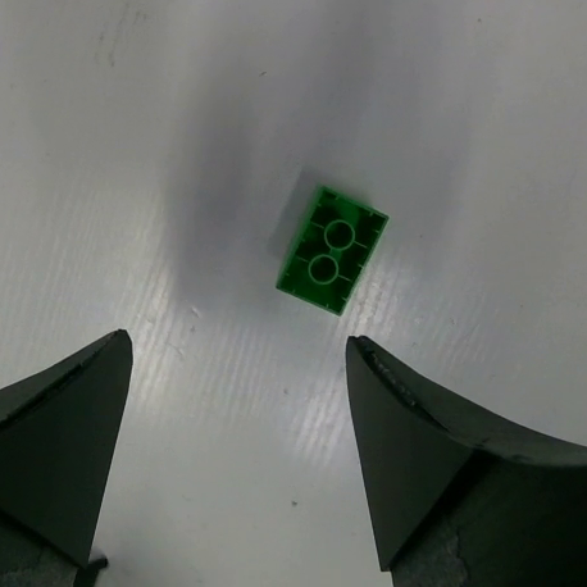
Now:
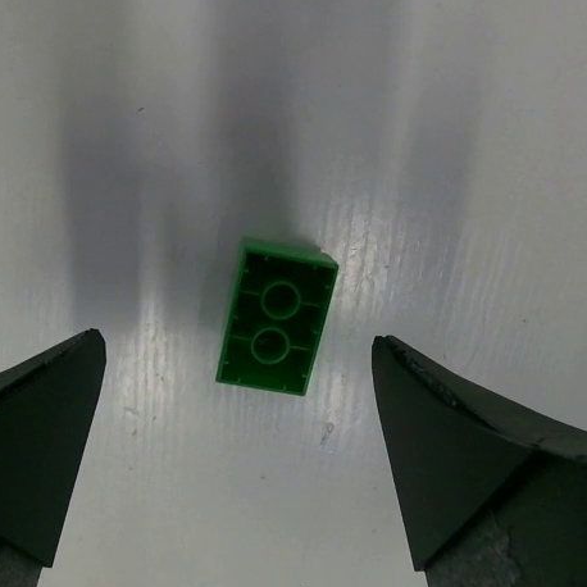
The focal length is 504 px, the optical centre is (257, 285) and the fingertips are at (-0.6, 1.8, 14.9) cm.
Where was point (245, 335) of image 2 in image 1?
[305, 257]
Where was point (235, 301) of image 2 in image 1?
[305, 228]
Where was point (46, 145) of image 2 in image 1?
[187, 85]
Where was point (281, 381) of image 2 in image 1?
[325, 299]
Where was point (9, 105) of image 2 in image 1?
[168, 50]
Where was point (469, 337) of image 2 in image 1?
[476, 309]
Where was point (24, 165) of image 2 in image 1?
[167, 96]
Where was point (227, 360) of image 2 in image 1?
[288, 273]
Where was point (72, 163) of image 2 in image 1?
[203, 101]
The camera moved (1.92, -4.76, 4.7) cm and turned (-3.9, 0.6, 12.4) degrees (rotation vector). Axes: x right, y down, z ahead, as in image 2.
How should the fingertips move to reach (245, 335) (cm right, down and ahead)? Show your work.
Match in image 1: (305, 257)
Lens distortion: small
With the camera's turn undone = (305, 257) rotated by (3.9, -0.6, -12.4) degrees = (289, 214)
Parallax in y = 214 - 335 = -121 px
Pixels from centre = 214 - 285 = -71 px
Depth = (focal length * move down - pixels from centre * move ahead) / parallax = (504 * (-4.76) - (-71) * 4.7) / (-121) = (-2399.04 - (-333.7)) / (-121) = -2065.34 / (-121) = 17.1 cm
Right of the camera = (x - centre x) * depth / focal length = (245 - 257) * 17.1 / 504 = -0.4 cm
Down from the camera = (y - centre y) * depth / focal length = (335 - 285) * 17.1 / 504 = 1.7 cm
From the fingertips = (right, down, depth) - fingertips = (-0.4, 1.7, 17.1) - (-0.6, 1.8, 14.9) = (0.2, -0.1, 2.2) cm
Between the fingers? maybe
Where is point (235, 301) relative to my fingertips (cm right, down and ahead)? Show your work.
Match in image 1: (305, 228)
Lens distortion: small
With the camera's turn undone = (305, 228) rotated by (3.9, -0.6, -12.4) degrees = (283, 185)
Parallax in y = 185 - 301 = -116 px
Pixels from centre = 185 - 285 = -100 px
Depth = (focal length * move down - pixels from centre * move ahead) / parallax = (504 * (-4.76) - (-100) * 4.7) / (-116) = (-2399.04 - (-470)) / (-116) = -1929.04 / (-116) = 16.6 cm
Right of the camera = (x - centre x) * depth / focal length = (235 - 257) * 16.6 / 504 = -0.7 cm
Down from the camera = (y - centre y) * depth / focal length = (301 - 285) * 16.6 / 504 = 0.5 cm
From the fingertips = (right, down, depth) - fingertips = (-0.7, 0.5, 16.6) - (-0.6, 1.8, 14.9) = (-0.1, -1.3, 1.7) cm
Between the fingers? no
